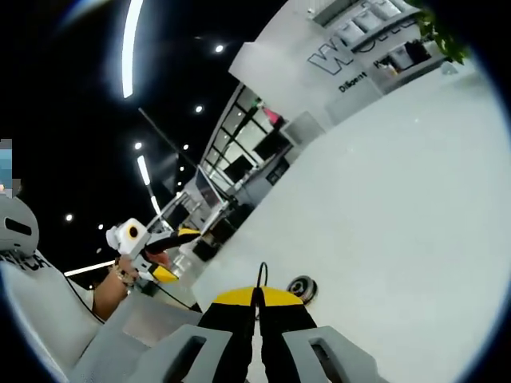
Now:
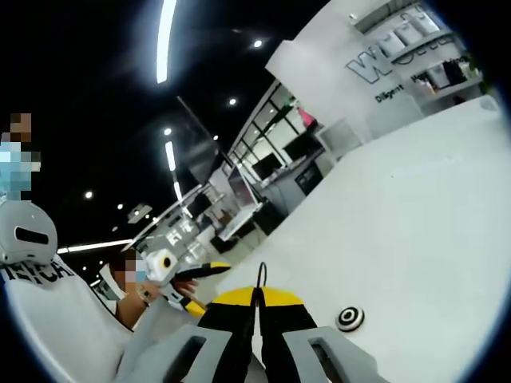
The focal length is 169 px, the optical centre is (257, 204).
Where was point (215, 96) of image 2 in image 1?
[181, 105]
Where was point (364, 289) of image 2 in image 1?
[317, 260]
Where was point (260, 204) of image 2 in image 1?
[226, 202]
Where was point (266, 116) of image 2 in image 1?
[234, 120]
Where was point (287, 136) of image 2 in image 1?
[256, 137]
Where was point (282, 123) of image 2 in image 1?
[250, 125]
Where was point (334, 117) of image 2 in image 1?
[299, 111]
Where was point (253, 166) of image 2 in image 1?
[225, 170]
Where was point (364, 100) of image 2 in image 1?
[327, 91]
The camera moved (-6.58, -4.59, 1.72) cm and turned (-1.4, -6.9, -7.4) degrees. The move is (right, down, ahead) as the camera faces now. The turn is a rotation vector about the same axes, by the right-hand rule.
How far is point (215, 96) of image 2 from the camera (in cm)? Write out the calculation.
In image 1: (181, 105)
Lens distortion: too large to triangulate
Depth by eye: about 269.5 cm
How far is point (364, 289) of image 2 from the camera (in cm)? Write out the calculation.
In image 1: (317, 260)
Lens distortion: too large to triangulate
Depth by eye: about 20.9 cm
